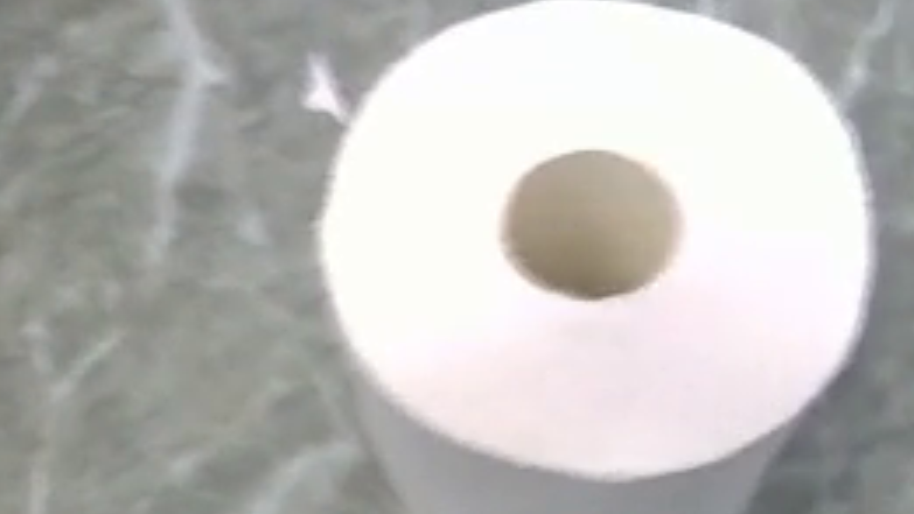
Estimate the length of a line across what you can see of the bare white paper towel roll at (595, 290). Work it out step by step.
Actual size ≈ 10.8 cm
Endpoints: (327, 290), (870, 290)
Size in the image = 870 − 327 = 543 px
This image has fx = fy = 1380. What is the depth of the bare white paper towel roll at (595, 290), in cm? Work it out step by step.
Depth = focal length × actual size ÷ size in the image = 1380 × 10.8 ÷ 543 = 27.4 cm
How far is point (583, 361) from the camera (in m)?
0.273
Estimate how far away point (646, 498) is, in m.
0.283
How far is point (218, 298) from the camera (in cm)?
40.2
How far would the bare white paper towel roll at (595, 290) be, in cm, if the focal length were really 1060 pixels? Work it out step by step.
Depth = focal length × actual size ÷ size in the image = 1060 × 10.8 ÷ 543 = 21.1 cm
